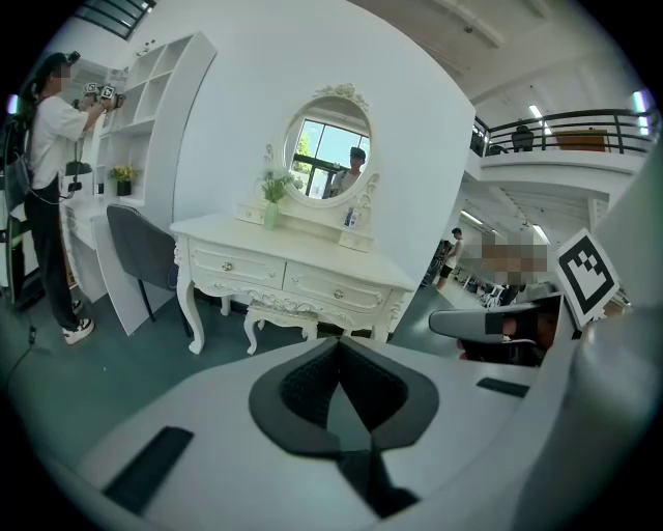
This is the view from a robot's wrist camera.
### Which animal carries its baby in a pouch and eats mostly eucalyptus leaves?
The koala

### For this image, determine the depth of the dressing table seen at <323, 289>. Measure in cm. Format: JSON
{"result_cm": 54.8}

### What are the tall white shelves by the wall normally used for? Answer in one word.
Storage

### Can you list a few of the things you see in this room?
Dressing table, mirror, stool, chair, shelves, plants, people

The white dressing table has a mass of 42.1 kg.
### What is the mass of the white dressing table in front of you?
42.1 kg

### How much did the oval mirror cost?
Can't tell from the photo

